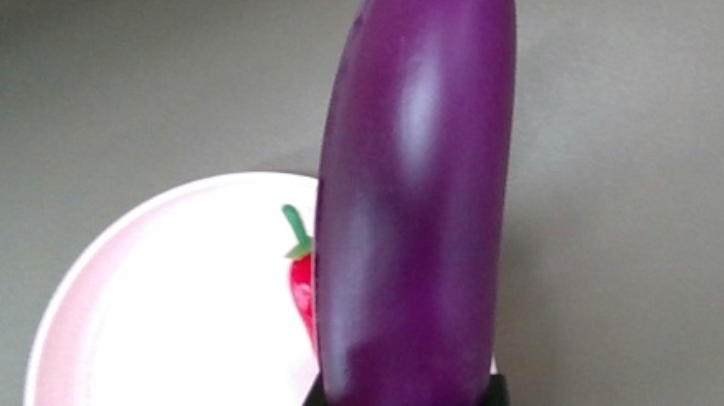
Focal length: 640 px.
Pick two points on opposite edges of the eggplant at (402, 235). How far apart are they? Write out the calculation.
True size ≈ 3.5 cm
Opposite edges: (316, 228), (499, 244)
Size in pixels = √((499 - 316)² + (244 - 228)²) = 184 px
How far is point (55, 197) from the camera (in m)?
0.292
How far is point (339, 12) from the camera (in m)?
0.292
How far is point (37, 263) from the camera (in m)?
0.291
